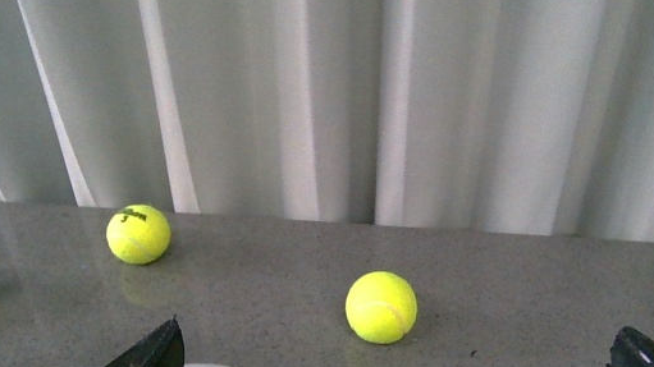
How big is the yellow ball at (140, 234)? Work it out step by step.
Actual size ≈ 6.9 cm
Edges: (106, 234), (170, 234)
Size in the image = 170 − 106 = 64 px
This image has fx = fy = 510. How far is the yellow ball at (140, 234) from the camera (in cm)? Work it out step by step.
Depth = focal length × actual size / size in the image = 510 × 6.9 / 64 = 55.0 cm
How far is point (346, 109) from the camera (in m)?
0.63
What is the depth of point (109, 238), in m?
0.58
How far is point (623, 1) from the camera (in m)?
0.54
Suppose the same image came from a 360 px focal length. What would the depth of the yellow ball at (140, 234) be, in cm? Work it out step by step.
Depth = focal length × actual size / size in the image = 360 × 6.9 / 64 = 38.8 cm
